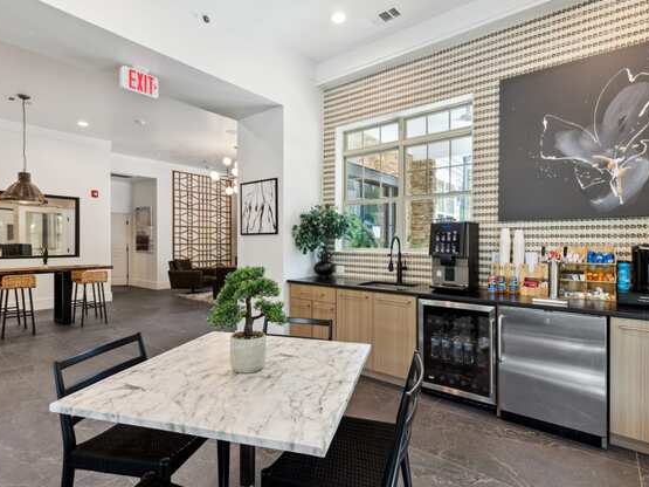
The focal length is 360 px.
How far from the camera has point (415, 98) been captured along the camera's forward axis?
3993 millimetres

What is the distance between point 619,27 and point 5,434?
5560 mm

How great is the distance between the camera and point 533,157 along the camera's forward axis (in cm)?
322

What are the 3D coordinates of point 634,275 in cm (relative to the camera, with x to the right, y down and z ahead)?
(227, 24, 266)

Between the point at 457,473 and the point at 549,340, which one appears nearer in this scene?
the point at 457,473

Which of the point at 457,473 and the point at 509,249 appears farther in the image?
the point at 509,249

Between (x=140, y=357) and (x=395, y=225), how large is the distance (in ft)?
10.3

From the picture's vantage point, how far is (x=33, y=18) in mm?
2574

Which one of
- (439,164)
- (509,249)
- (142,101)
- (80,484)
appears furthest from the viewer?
(142,101)

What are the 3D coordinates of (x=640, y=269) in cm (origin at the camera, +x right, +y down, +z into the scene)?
(228, 19, 261)

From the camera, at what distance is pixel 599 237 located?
2933 millimetres

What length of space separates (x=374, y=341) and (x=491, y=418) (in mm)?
1160

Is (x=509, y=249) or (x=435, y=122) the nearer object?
(x=509, y=249)

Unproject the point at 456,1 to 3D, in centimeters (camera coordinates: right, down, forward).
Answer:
(123, -225, 338)

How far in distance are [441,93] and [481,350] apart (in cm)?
259

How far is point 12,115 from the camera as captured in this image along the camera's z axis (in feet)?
20.3

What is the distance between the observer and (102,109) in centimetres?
595

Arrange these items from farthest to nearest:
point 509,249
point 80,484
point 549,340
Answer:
point 509,249
point 549,340
point 80,484

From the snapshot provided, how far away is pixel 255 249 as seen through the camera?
457 cm

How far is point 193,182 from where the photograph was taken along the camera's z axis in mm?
10792

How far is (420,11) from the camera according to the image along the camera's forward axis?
11.6ft

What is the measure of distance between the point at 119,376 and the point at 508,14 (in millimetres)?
3955

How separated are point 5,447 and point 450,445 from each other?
3021mm
